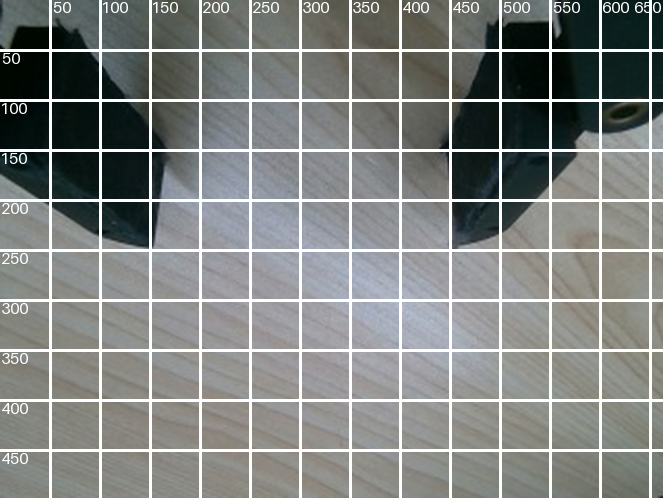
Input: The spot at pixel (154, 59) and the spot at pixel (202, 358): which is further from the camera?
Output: The spot at pixel (202, 358).
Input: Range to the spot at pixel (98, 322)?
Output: 0.174 m.
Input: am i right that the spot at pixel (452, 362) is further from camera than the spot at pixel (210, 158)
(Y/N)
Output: Y.
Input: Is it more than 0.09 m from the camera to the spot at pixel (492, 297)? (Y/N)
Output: Y.
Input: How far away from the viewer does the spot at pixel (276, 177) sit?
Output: 0.148 m.
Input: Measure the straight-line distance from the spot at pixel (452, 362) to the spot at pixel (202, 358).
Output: 0.104 m.
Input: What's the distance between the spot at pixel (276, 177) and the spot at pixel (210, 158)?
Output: 0.022 m.
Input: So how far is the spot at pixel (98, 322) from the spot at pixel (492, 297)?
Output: 0.152 m.
